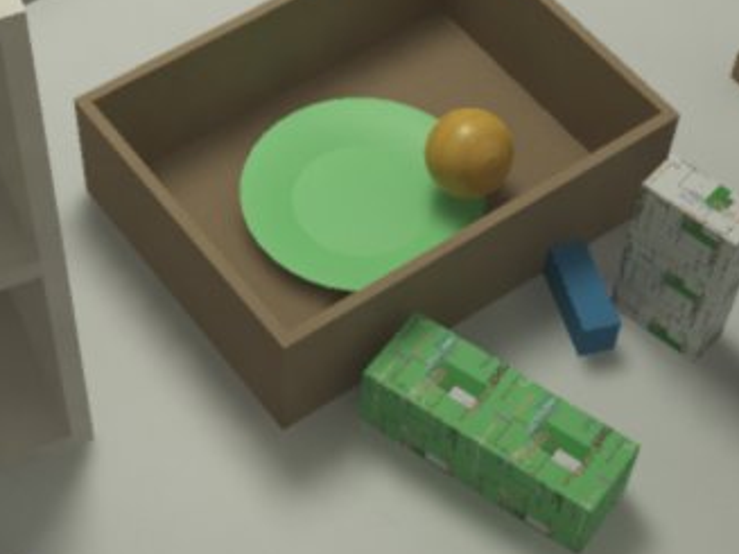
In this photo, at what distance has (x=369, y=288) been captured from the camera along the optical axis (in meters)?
1.348

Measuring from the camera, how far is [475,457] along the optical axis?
4.422ft

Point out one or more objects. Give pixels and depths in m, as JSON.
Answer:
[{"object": "box", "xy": [685, 256], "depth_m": 1.384}]

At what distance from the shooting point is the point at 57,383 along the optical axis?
52.91 inches

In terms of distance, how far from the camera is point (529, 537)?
1.365 meters

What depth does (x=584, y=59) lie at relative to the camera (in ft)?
4.997

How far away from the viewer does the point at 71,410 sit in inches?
53.08
